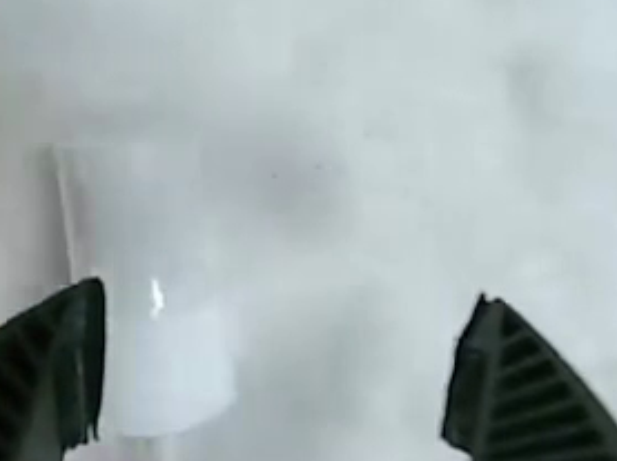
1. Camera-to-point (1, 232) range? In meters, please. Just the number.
0.142
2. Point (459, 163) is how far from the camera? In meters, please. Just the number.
0.138
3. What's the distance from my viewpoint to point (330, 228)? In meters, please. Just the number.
0.142
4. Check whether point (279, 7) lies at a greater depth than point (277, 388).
Nope.
